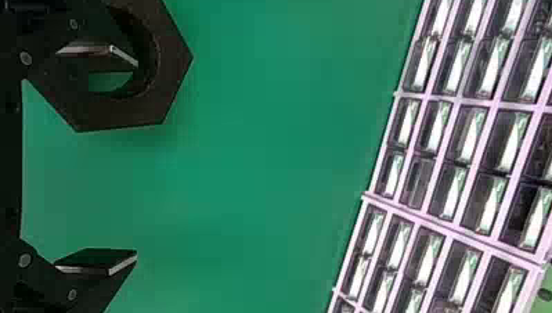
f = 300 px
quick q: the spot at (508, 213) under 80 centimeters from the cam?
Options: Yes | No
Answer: Yes
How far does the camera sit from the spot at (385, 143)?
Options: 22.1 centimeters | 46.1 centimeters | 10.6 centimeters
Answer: 46.1 centimeters
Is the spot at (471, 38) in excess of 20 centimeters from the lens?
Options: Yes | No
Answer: Yes
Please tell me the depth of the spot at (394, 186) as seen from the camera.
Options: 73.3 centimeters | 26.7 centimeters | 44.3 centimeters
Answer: 44.3 centimeters
